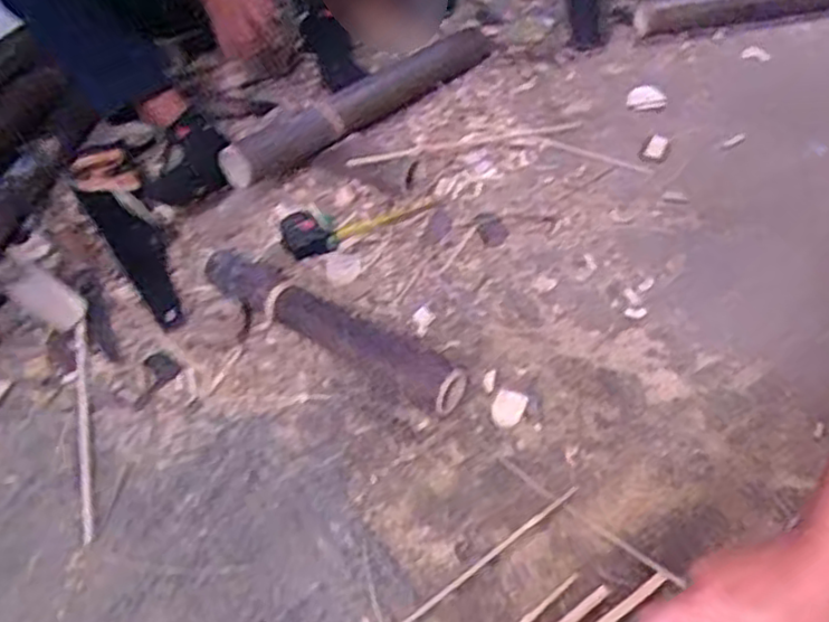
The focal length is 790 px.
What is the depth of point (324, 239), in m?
1.195
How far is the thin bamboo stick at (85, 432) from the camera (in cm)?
99.6
